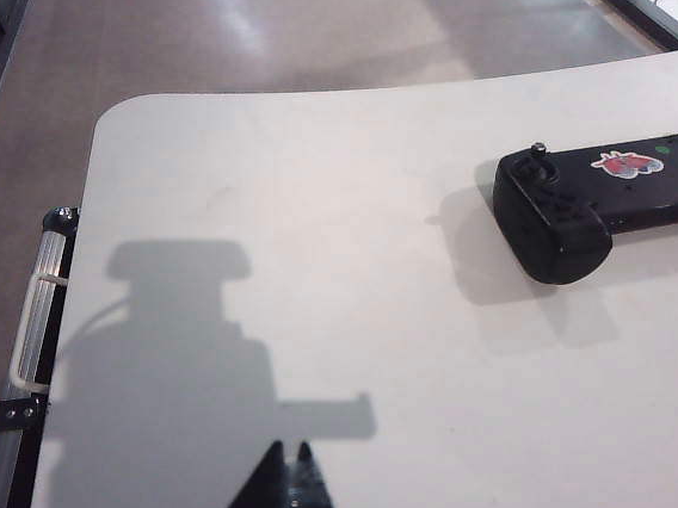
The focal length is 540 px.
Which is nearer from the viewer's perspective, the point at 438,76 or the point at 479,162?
the point at 479,162

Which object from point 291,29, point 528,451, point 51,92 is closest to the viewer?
point 528,451

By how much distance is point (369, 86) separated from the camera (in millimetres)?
1769

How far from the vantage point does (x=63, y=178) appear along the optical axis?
1489mm

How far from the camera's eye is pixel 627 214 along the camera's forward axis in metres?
0.36

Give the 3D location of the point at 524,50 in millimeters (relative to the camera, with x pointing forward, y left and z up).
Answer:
(1906, -654, 718)

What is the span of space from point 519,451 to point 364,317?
0.12 m

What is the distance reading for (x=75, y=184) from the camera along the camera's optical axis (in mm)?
1474

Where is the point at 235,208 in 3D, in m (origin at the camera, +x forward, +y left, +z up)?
(0.407, 0.078, 0.035)

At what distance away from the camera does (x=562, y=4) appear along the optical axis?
2135 mm

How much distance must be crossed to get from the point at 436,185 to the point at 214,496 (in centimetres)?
27.0

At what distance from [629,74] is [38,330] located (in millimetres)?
646

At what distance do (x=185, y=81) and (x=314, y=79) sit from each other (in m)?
0.43

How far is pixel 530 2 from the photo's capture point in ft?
7.04

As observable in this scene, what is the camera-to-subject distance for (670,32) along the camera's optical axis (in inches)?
73.61

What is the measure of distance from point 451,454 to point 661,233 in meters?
0.24

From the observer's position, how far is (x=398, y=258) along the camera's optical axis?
1.235 ft

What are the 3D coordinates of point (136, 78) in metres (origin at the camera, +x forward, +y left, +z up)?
(1.810, 0.675, 0.588)

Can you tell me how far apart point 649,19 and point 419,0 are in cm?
84.7

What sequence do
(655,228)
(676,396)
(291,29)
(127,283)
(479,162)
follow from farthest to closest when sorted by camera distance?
1. (291,29)
2. (479,162)
3. (655,228)
4. (127,283)
5. (676,396)

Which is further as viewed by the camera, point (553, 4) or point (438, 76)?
point (553, 4)

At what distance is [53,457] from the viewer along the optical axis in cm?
28.4

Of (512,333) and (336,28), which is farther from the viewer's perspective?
(336,28)
